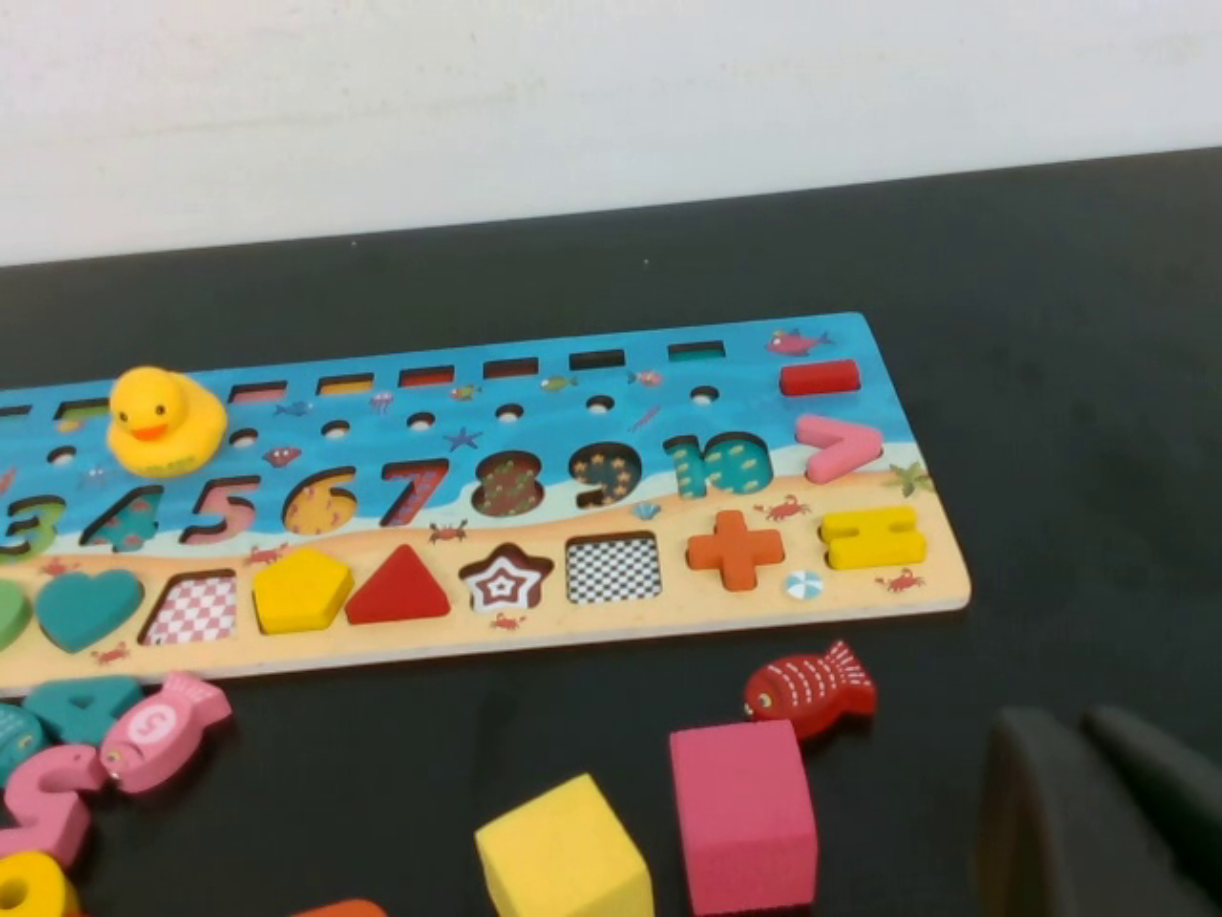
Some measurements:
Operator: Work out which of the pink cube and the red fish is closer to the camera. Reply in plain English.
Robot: The pink cube is nearer the lens.
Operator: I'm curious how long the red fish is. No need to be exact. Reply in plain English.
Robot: I make the red fish about 5 cm.
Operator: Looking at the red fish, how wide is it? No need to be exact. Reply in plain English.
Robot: Around 3 cm across.
